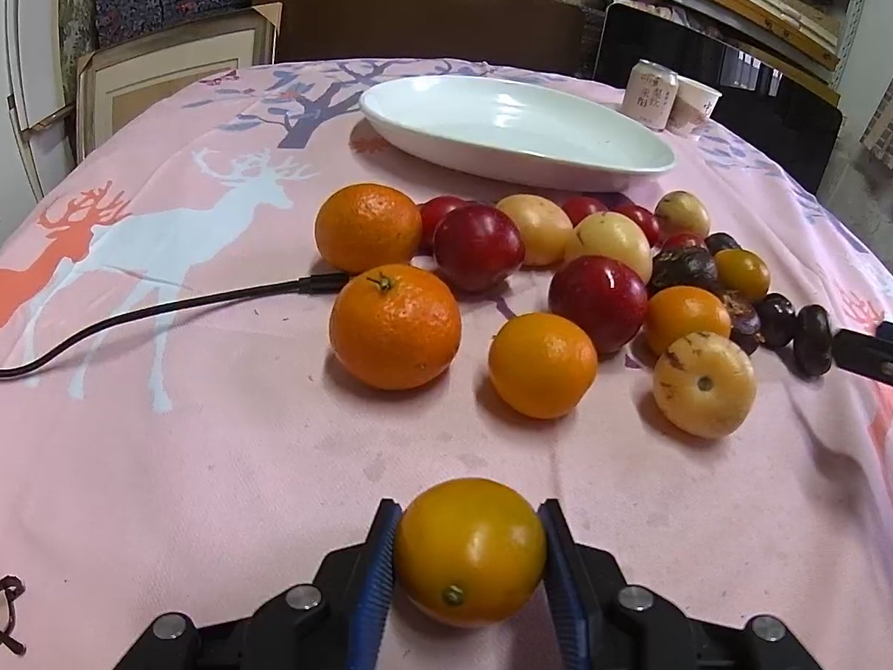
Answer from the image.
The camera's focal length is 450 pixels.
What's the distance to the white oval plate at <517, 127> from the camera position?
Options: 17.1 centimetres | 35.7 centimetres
35.7 centimetres
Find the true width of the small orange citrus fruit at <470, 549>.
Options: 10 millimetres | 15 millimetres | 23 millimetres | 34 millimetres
34 millimetres
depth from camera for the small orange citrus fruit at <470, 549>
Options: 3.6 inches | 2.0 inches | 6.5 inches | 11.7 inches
3.6 inches
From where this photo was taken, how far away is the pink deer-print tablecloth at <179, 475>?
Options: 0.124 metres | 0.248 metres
0.124 metres
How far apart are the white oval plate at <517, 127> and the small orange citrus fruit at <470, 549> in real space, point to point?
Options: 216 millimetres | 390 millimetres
390 millimetres
